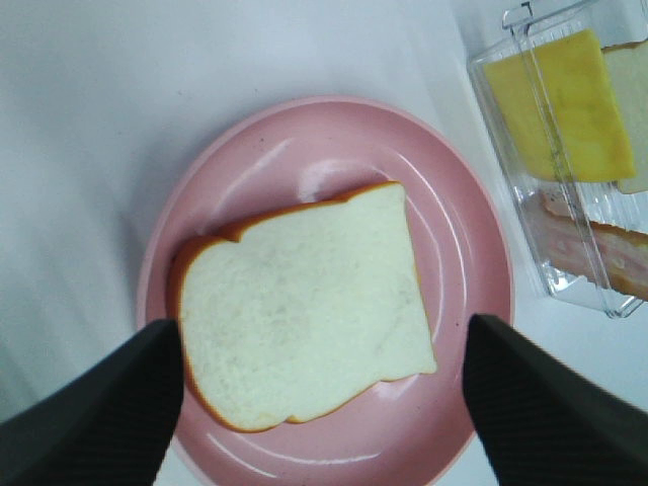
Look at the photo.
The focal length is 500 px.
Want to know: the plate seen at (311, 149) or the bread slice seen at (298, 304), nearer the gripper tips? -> the bread slice
